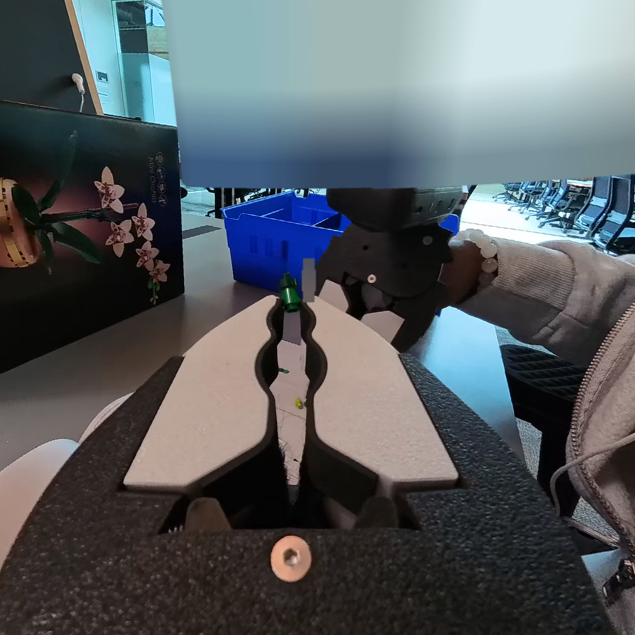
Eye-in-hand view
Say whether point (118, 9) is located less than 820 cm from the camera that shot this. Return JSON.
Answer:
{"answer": true}
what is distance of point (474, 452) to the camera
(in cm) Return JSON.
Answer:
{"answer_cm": 7.1}
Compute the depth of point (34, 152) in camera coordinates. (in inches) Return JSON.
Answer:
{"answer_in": 9.1}
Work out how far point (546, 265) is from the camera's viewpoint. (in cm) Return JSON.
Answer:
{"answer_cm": 27.1}
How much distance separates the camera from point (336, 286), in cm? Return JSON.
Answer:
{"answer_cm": 25.2}
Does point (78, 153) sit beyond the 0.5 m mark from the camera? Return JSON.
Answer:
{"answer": false}
